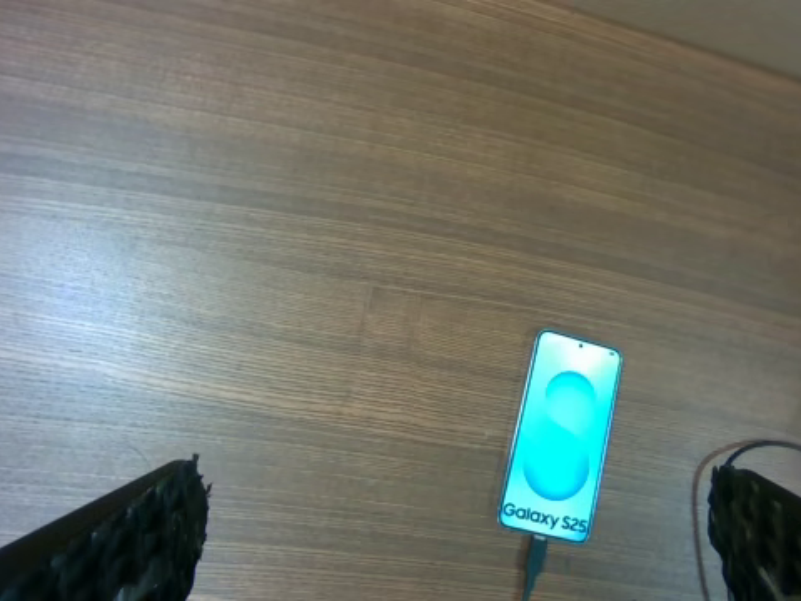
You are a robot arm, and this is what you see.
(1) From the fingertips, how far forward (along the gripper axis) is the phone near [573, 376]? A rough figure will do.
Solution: 28 centimetres.
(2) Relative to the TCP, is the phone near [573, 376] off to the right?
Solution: Yes.
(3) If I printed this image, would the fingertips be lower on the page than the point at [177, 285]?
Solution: Yes.
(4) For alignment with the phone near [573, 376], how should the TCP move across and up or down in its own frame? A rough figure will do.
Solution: 8 centimetres to the right, then 16 centimetres down.
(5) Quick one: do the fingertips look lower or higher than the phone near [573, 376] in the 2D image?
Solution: Lower.
